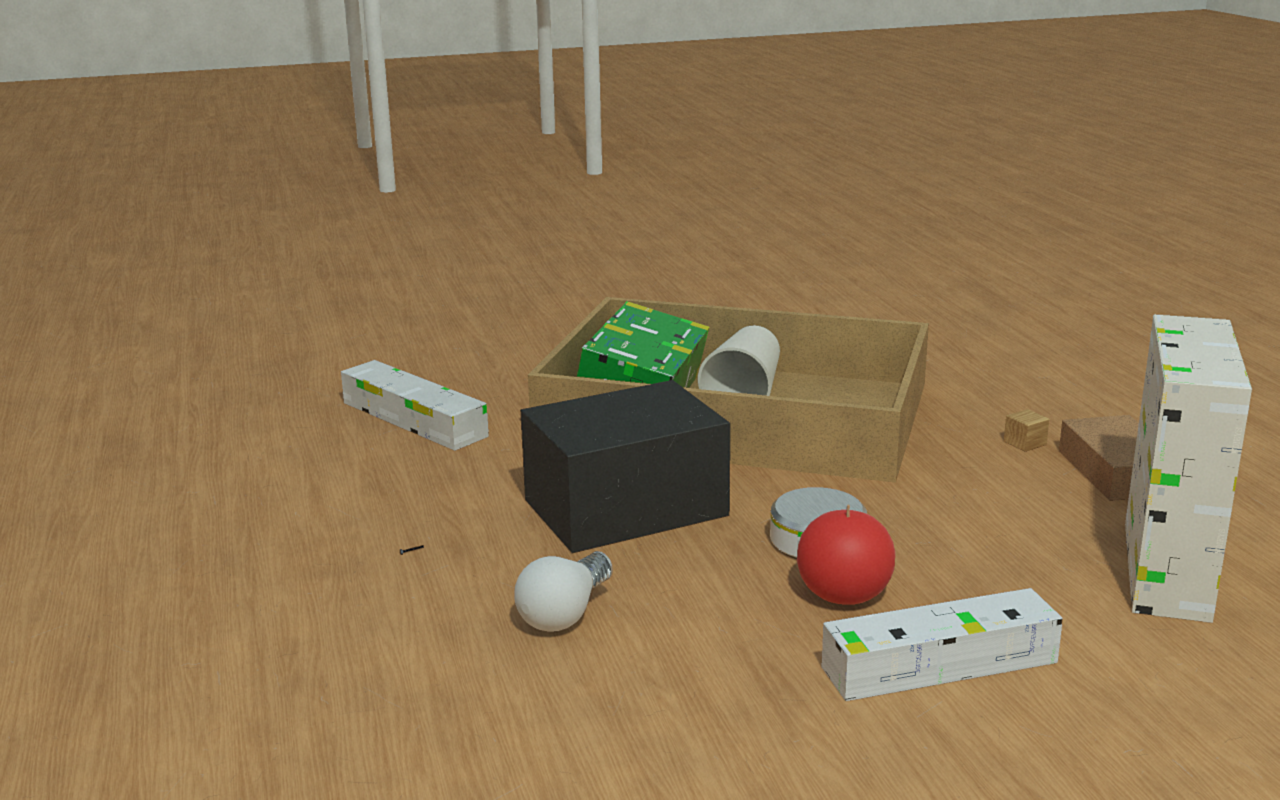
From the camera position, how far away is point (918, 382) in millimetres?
1490

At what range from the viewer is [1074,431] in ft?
4.485

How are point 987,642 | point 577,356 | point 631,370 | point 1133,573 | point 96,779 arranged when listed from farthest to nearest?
1. point 577,356
2. point 631,370
3. point 1133,573
4. point 987,642
5. point 96,779

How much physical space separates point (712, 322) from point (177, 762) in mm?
842

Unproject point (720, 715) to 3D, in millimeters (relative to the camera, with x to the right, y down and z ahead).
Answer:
(58, 229, 1003)

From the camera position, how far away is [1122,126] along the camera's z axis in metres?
2.852

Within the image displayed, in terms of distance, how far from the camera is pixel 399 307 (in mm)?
1860

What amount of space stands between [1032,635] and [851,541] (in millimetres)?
155

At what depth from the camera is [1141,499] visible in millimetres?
1133

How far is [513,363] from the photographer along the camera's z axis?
166.1 cm

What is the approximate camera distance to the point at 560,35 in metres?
3.948

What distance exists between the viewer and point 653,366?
1.450 m

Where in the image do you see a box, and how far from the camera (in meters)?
[644, 348], 1.486 meters

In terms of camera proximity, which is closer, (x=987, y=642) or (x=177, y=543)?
(x=987, y=642)

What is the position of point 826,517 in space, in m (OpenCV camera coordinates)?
(0.152, 0.096, 1.129)

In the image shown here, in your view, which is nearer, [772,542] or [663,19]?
[772,542]

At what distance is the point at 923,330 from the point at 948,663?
57.4 cm

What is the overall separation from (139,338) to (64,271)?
361 mm
